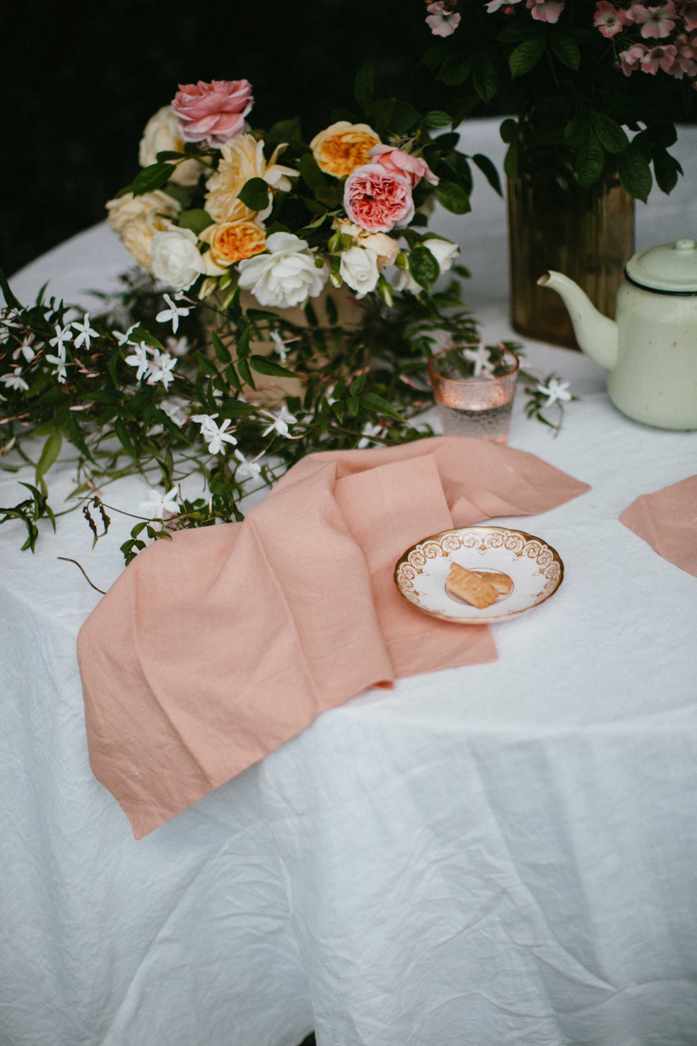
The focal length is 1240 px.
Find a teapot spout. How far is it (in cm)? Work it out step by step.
Pixel: (585, 320)
Edge pixels: (551, 270), (614, 363)
Size in the image = √((614 − 551)² + (363 − 270)²) = 112 px
Actual size ≈ 11.4 cm
Depth = focal length × actual size ÷ size in the image = 1240 × 11.4 ÷ 112 = 126.2 cm
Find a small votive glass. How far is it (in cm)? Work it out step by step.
Pixel: (474, 389)
Edge pixels: (468, 345), (482, 438)
Size in the image = √((482 − 468)² + (438 − 345)²) = 94 px
Actual size ≈ 9.5 cm
Depth = focal length × actual size ÷ size in the image = 1240 × 9.5 ÷ 94 = 125.3 cm
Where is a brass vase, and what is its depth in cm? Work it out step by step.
Pixel: (566, 250)
Edge pixels: (533, 338), (608, 173)
Size in the image = √((608 − 533)² + (338 − 173)²) = 181 px
Actual size ≈ 20.5 cm
Depth = focal length × actual size ÷ size in the image = 1240 × 20.5 ÷ 181 = 140.4 cm
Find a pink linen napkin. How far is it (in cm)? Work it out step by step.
Pixel: (282, 613)
Edge pixels: (90, 751), (529, 454)
Size in the image = √((529 − 90)² + (751 − 454)²) = 530 px
Actual size ≈ 43.5 cm
Depth = focal length × actual size ÷ size in the image = 1240 × 43.5 ÷ 530 = 101.8 cm
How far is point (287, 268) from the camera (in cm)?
120.4
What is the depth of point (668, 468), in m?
1.193
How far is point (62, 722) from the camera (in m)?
1.077
